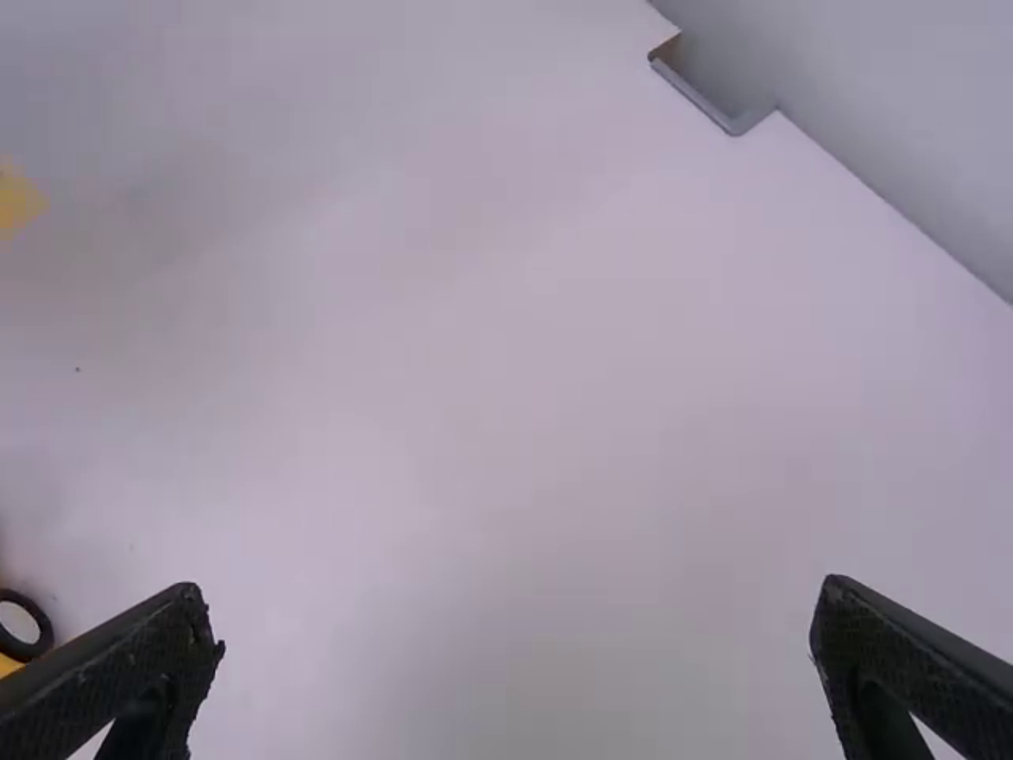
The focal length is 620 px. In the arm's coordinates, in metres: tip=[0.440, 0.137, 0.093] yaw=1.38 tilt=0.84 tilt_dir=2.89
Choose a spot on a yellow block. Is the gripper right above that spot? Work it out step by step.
Yellow block: at (22, 201)
Where the gripper would land: (489, 628)
Error right in the image ≈ -0.201 m
Error up in the image ≈ 0.170 m
Image right, in the arm's axes = (cos(yaw), sin(yaw)) = (cos(1.38), sin(1.38)) = (0.190, 0.982)
Image up, in the arm's axes = (-sin(yaw), cos(yaw)) = (-0.982, 0.190)
Move = error right × image right + error up × image up = -0.201 × (0.190, 0.982) + 0.170 × (-0.982, 0.190) = (-0.205, -0.165) m
New position = tip + move = (0.440, 0.137) + (-0.205, -0.165) = (0.235, -0.028) m
Distance to move = √((-0.205)² + (-0.165)²) = 0.263 m
Lined up (within 0.02 m)? 0.263 ≥ 0.02, so no
